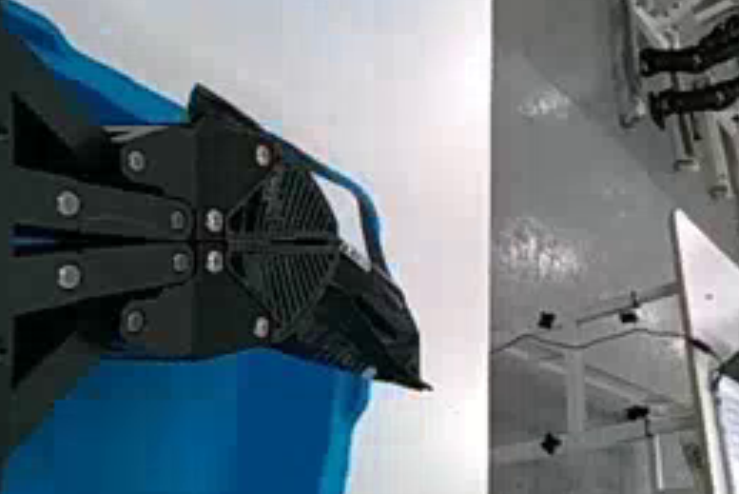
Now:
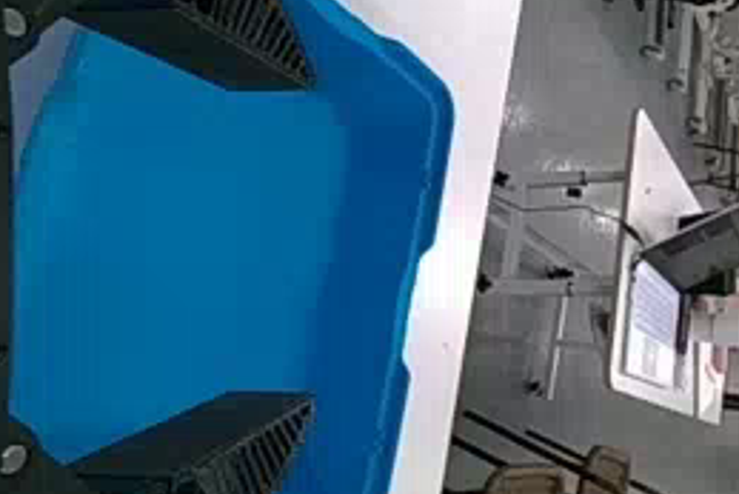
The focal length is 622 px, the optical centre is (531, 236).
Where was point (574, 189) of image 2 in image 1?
[628, 314]
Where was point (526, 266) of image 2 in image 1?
[598, 412]
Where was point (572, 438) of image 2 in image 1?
out of view
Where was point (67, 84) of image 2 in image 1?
out of view
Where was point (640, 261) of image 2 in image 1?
[721, 378]
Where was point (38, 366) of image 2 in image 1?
out of view
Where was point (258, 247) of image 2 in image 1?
[95, 459]
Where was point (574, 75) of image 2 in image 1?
[611, 204]
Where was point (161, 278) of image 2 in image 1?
out of view
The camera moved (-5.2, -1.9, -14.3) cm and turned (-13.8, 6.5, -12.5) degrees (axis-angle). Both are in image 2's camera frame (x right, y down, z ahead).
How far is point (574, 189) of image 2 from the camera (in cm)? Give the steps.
Match in image 1: (628, 314)
Lens distortion: small
Without the rotation = (628, 314) rotated by (13.8, -6.5, 12.5) degrees = (554, 176)
Shift in x = 554 - 574 = -20 px
Pixels from centre = 554 - 531 = 23 px
Depth = (focal length * move right - pixels from centre * move ahead) / shift = (622 * (-5.2) - 23 * (-14.3)) / (-20) = (-3234.4 - (-328.9)) / (-20) = -2905.5 / (-20) = 145.3 cm
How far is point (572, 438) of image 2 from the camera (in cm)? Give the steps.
Match in image 1: out of view, so can't triangulate
Depth: about 280.1 cm
